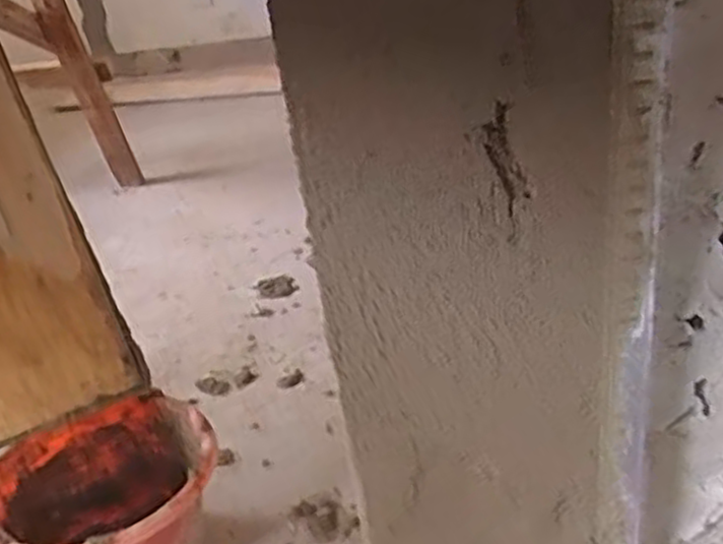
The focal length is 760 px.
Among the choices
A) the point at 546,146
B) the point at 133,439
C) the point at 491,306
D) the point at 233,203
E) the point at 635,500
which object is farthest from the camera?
the point at 233,203

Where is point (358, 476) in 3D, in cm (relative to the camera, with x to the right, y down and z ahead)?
(-0.1, 14.4, 54.0)

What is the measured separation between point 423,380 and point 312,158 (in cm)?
16.6

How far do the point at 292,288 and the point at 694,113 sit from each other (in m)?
1.039

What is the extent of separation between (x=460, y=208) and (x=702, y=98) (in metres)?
0.159

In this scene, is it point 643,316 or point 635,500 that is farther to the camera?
point 635,500

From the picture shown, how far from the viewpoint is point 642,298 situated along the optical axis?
1.573 feet

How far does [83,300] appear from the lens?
0.656 metres

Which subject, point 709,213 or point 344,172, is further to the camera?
point 709,213

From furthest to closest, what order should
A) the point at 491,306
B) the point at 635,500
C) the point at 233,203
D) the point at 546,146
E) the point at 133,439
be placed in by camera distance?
1. the point at 233,203
2. the point at 133,439
3. the point at 635,500
4. the point at 491,306
5. the point at 546,146

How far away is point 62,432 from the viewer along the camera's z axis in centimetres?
93.0

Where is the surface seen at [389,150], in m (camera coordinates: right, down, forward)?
(0.016, -0.067, 0.421)

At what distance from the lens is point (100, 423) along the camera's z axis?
3.132ft

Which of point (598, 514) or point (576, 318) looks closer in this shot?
point (576, 318)

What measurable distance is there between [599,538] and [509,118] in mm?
358

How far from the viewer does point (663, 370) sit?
0.551 m

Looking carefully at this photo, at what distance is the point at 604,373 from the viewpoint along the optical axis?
0.506m

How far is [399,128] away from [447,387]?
181 mm

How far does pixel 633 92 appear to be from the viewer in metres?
0.411

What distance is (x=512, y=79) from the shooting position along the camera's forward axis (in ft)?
1.326

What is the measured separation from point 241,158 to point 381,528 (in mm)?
1430

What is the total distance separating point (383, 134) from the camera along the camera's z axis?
417 mm

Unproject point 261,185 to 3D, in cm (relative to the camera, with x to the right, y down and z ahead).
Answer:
(-22.6, -19.8, 177.4)
